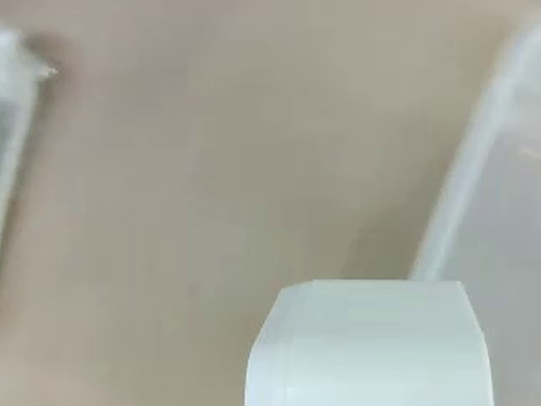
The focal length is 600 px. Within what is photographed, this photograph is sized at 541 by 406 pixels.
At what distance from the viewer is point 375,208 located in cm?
32.0

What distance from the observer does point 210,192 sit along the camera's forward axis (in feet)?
1.06

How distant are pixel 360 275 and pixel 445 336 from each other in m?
0.22

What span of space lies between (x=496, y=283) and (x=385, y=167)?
0.09 metres

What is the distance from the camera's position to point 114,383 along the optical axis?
0.33m

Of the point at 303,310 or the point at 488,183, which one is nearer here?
the point at 303,310

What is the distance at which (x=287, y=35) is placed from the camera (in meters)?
0.32

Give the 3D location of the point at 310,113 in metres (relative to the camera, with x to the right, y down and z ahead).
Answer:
(0.021, -0.048, 0.321)

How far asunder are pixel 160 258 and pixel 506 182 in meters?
0.19

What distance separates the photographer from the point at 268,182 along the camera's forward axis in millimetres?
322

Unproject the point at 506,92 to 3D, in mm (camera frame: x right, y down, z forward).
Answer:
(88, -44, 217)

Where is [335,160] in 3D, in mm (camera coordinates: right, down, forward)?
(34, -23, 321)

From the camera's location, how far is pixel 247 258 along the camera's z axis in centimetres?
32.2

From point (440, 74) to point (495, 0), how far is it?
57 millimetres

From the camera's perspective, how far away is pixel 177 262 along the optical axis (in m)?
0.32

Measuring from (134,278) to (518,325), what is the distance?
21.7cm

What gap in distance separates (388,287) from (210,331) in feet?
0.68

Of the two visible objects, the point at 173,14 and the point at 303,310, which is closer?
the point at 303,310

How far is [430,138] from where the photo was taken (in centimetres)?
31.9

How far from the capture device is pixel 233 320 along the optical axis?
0.32 m
